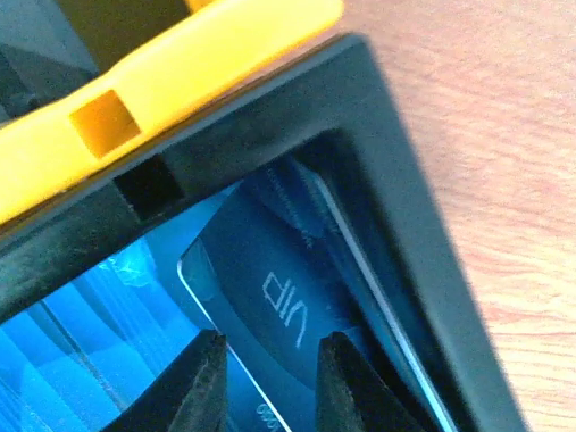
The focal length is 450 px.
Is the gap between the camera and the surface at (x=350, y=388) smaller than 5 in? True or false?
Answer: true
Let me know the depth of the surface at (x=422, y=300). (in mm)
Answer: 75 mm
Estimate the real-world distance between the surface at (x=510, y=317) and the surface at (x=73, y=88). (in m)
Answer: 0.181 m
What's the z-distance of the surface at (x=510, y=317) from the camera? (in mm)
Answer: 185 mm
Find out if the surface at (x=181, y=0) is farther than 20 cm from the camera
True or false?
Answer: false
